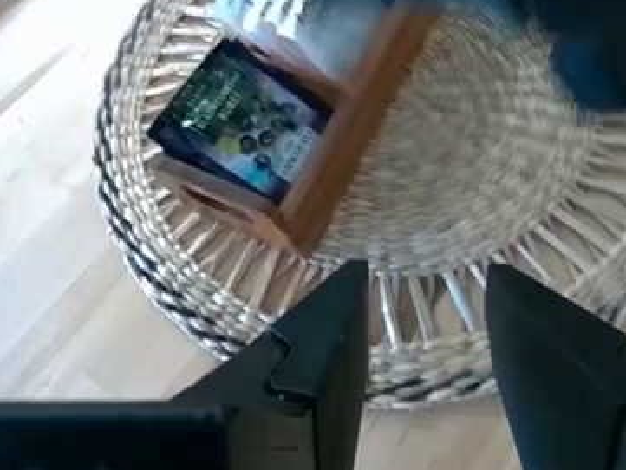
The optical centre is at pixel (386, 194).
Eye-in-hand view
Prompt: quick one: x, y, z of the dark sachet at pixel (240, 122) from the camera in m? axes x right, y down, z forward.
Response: [-0.074, -0.036, 0.286]

